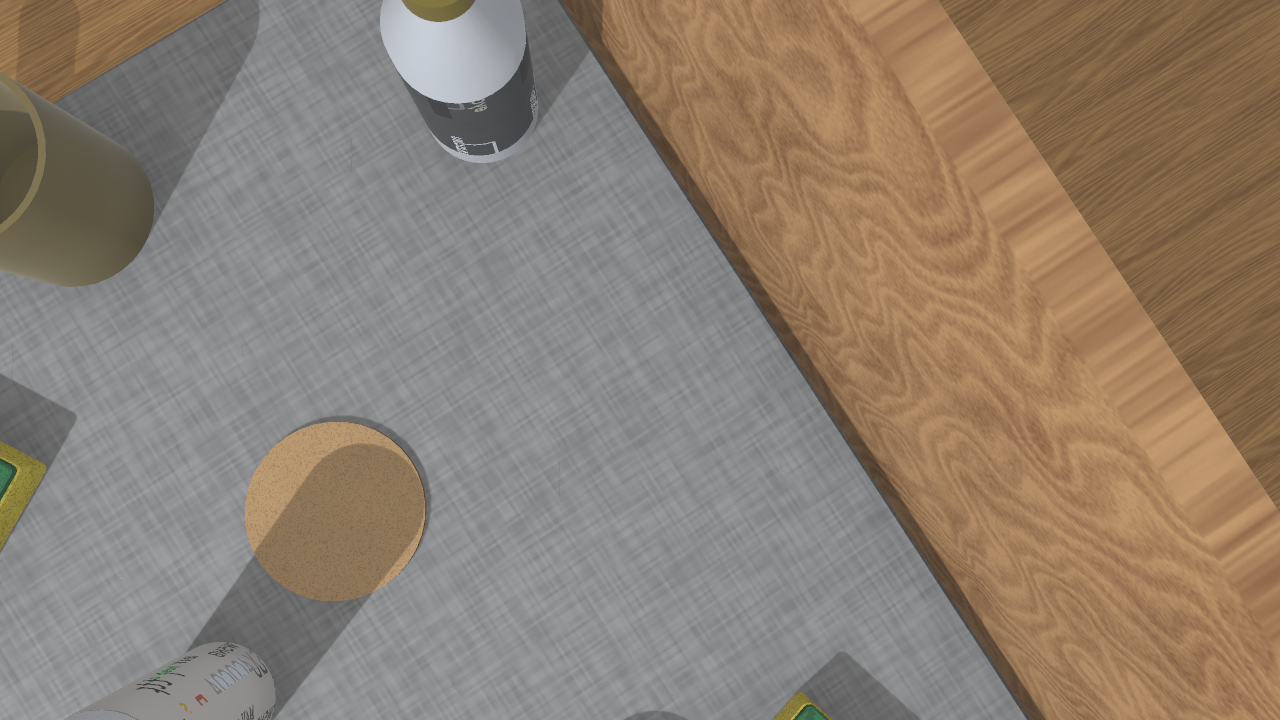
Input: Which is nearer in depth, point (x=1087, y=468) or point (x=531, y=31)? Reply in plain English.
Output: Between point (x=1087, y=468) and point (x=531, y=31), the one that comes first in depth is point (x=1087, y=468).
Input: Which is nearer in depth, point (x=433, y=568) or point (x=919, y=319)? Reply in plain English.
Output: Between point (x=433, y=568) and point (x=919, y=319), the one that comes first in depth is point (x=919, y=319).
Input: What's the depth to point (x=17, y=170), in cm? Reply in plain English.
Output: Measured from the camera, point (x=17, y=170) is 52 centimeters away.
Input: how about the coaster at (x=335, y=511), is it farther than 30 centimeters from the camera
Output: yes
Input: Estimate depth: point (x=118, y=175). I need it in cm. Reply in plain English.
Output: The distance between the lens and point (x=118, y=175) is 49 centimeters.
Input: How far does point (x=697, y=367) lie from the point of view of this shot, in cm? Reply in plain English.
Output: In this image, the depth of point (x=697, y=367) is roughly 53 centimeters.
